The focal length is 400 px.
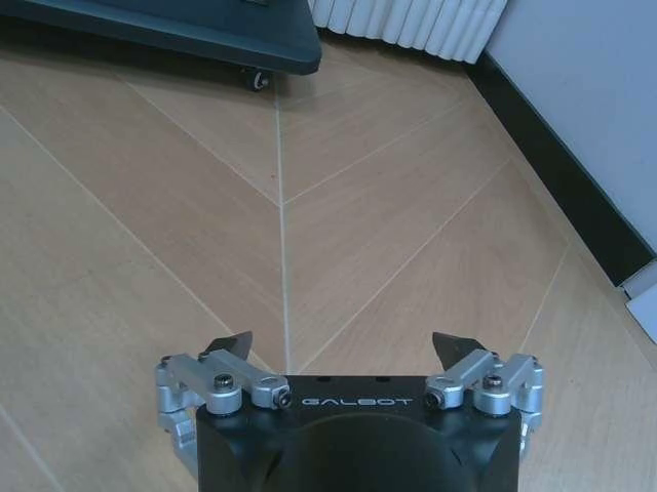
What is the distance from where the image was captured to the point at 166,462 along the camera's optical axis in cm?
24.8

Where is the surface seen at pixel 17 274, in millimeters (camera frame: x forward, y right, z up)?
(293, -225, -19)

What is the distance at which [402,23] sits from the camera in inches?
31.76

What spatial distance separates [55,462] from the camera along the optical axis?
0.228 m

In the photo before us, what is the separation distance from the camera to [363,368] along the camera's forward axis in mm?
331

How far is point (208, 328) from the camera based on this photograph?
31.6cm

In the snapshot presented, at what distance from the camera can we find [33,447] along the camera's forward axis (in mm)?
229

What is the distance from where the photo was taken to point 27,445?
0.229 m

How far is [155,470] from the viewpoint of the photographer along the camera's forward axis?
0.243 meters

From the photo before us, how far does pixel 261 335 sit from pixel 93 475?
140 mm

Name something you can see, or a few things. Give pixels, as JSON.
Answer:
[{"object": "floor", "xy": [390, 205]}]

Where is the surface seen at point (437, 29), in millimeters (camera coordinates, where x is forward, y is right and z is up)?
(816, 234, 450)

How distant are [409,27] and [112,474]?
2.873 feet
